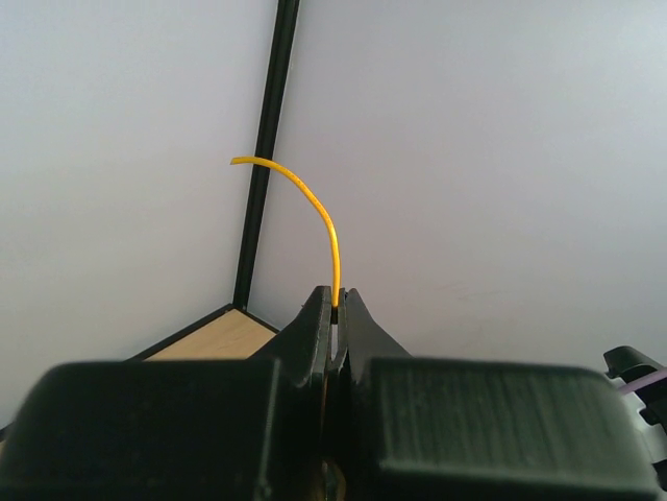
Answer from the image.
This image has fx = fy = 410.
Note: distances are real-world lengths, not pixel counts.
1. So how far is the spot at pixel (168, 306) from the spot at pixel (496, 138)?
71.5 cm.
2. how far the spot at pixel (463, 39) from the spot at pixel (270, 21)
36.2 cm.
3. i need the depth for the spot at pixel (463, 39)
66.8 cm.
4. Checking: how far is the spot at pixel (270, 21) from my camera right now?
77.4 cm.
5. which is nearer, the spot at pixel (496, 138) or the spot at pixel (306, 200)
The spot at pixel (496, 138).
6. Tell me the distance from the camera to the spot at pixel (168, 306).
85.6 cm.
